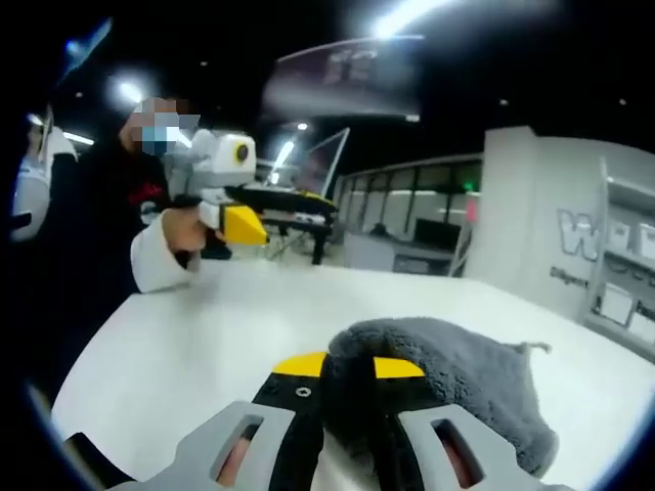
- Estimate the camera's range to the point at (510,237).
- 194.4 cm
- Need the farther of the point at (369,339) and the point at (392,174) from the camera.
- the point at (392,174)
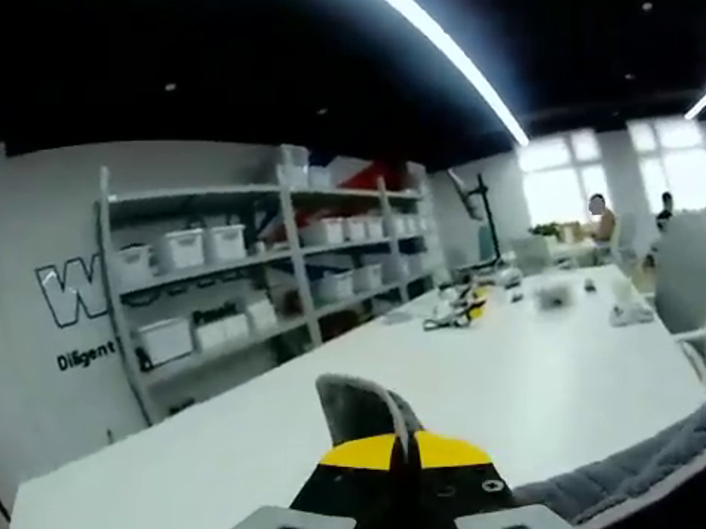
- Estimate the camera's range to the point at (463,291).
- 142.1 cm
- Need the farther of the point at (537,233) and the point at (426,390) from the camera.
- the point at (537,233)
